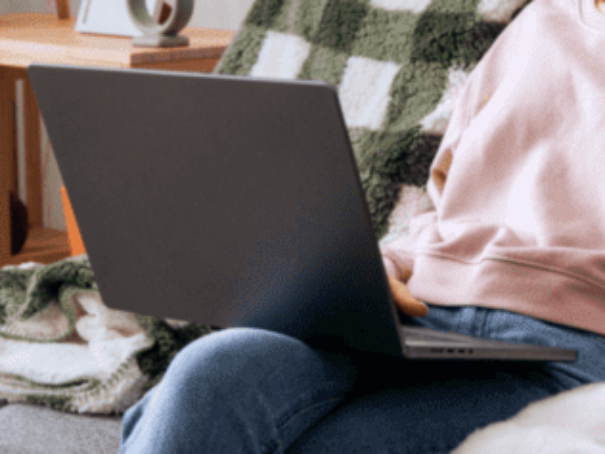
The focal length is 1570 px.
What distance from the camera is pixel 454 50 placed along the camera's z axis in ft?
6.33

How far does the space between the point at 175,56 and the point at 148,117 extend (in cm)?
112

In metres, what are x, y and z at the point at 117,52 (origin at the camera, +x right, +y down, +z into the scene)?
(-0.29, -0.27, 2.47)

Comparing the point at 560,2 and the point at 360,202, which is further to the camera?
the point at 560,2

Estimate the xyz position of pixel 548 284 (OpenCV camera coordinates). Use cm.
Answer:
(24, 6, 152)

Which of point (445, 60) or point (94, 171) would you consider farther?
point (445, 60)

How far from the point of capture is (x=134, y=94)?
4.39 ft

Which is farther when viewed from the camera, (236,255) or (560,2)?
(560,2)

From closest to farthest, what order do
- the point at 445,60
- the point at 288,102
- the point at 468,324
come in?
the point at 288,102 → the point at 468,324 → the point at 445,60

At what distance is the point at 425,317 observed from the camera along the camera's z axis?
1.58 m

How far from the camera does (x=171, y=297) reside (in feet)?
4.77

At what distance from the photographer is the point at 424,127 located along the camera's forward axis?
1.90 meters

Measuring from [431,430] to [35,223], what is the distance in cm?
219

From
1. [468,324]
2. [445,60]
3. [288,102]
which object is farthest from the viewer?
[445,60]

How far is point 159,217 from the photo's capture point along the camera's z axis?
4.57 ft

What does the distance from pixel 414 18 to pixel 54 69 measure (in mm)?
735

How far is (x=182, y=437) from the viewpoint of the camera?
4.21 feet

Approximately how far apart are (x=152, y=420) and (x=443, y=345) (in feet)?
0.84

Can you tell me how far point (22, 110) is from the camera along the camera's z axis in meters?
3.39

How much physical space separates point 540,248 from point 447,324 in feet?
0.40

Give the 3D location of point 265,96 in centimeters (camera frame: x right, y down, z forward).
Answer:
(-3, -10, 124)

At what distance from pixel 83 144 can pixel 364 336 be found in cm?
31

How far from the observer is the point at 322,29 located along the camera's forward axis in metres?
2.13
